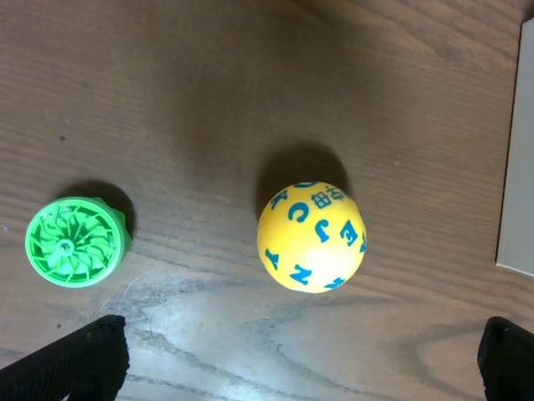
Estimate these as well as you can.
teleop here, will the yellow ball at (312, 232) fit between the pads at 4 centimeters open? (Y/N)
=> N.
